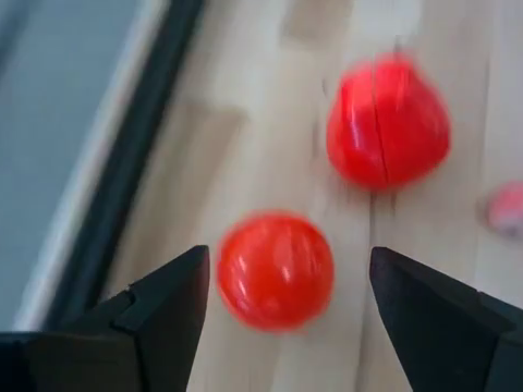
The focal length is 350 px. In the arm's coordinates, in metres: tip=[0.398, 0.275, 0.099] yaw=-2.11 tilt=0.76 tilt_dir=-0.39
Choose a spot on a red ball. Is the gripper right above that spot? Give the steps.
Red ball: at (276, 260)
Going straight down, the gripper lands at: (297, 283)
Gap right in the image: about -0.008 m
Gap up in the image: about 0.009 m
Image right, in the arm's axes = (cos(yaw), sin(yaw)) = (cos(-2.11), sin(-2.11)) = (-0.513, -0.858)
Image up, in the arm's axes = (-sin(yaw), cos(yaw)) = (0.858, -0.513)
Move = gap right * image right + gap up * image up = -0.008 * (-0.513, -0.858) + 0.009 * (0.858, -0.513) = (0.012, 0.002) m
Target = tip + move = (0.398, 0.275) + (0.012, 0.002) = (0.410, 0.277) m
Length of the move = sqrt(0.012^2 + 0.002^2) = 0.012 m
Lined up (within 0.02 m)? 0.012 < 0.02, so yes
